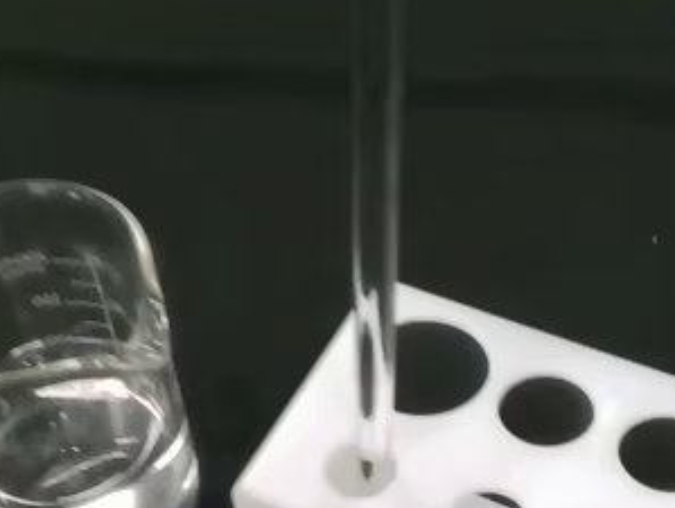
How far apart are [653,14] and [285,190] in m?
0.166

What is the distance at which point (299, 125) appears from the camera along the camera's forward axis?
1.675ft

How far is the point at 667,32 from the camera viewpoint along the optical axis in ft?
1.751

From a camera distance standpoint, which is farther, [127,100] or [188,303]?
[127,100]

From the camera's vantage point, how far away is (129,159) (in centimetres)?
50.3

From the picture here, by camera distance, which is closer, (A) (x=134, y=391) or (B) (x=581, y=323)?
(A) (x=134, y=391)

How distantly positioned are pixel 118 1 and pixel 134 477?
0.265 meters

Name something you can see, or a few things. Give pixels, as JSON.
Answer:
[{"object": "beaker", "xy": [44, 387]}, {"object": "glass rod", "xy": [380, 150]}]

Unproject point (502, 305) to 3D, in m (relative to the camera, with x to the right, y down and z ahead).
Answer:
(0.053, 0.017, 0.445)

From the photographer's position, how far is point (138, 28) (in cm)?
55.5

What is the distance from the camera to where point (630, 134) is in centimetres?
49.6

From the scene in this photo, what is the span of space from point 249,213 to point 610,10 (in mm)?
171

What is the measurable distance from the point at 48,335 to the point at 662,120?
23.7 centimetres

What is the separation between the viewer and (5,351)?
38.7 cm

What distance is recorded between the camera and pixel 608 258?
0.456 metres

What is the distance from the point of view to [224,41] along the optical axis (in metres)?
0.546

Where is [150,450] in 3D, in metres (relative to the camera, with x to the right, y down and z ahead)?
(-0.049, 0.052, 0.360)

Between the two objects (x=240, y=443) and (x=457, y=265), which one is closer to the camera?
(x=240, y=443)
